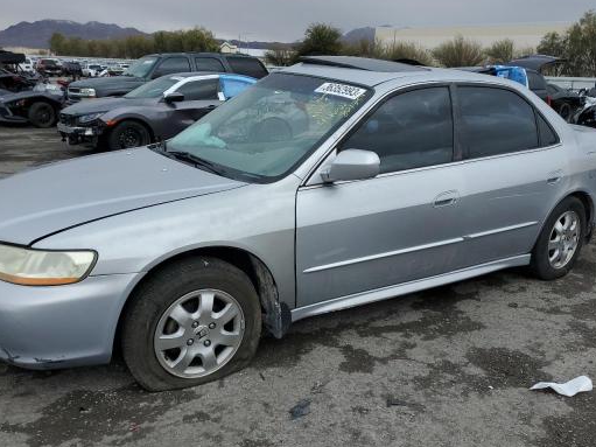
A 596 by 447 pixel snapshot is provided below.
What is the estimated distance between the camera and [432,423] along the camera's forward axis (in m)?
2.79

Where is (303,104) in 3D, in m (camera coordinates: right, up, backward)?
(0.04, 0.73, -3.67)

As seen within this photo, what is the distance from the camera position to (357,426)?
274cm

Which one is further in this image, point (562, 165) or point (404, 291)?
point (562, 165)

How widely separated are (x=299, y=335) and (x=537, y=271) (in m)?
2.06

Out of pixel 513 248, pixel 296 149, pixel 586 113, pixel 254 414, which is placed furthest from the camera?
pixel 586 113

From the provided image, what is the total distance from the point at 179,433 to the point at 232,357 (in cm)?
53

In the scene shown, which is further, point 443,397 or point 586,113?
point 586,113

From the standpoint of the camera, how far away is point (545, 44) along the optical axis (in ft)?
150

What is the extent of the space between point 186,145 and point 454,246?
1.84 m

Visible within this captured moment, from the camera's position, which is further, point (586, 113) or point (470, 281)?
point (586, 113)

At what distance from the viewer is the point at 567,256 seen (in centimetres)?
467

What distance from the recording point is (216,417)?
277 cm

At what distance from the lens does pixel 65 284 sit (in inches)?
101

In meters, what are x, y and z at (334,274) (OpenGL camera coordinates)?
(0.20, -0.28, -3.28)

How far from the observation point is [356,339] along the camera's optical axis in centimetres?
361

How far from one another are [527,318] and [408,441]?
1747 mm

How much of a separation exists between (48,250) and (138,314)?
0.49 meters

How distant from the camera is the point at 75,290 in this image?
2.58 m

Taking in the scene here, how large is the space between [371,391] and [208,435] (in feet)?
2.87

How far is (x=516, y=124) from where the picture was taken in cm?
417

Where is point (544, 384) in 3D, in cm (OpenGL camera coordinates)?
(130, -85, -315)

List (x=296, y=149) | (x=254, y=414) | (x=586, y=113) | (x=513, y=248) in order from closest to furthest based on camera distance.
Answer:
(x=254, y=414) < (x=296, y=149) < (x=513, y=248) < (x=586, y=113)
